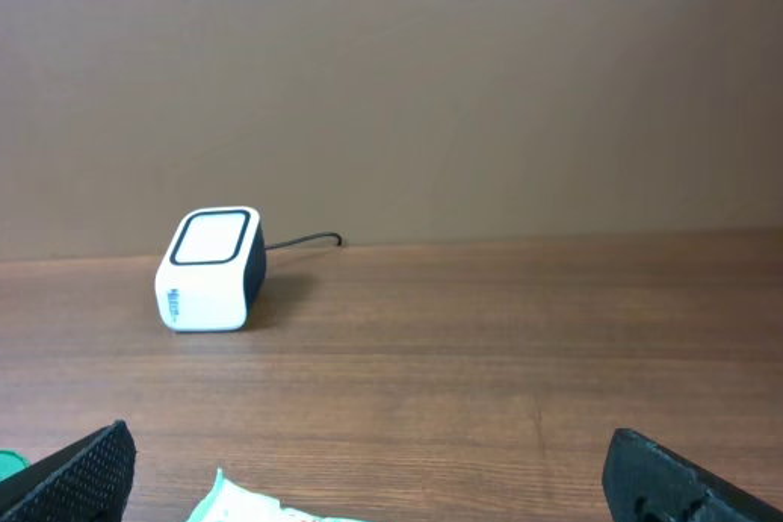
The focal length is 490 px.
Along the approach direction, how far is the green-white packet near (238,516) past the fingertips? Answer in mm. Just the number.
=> 108
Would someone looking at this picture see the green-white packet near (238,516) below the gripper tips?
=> yes
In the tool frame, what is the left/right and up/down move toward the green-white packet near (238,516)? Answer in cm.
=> 7.0 left, 15.4 down
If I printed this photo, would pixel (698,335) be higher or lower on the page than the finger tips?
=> higher
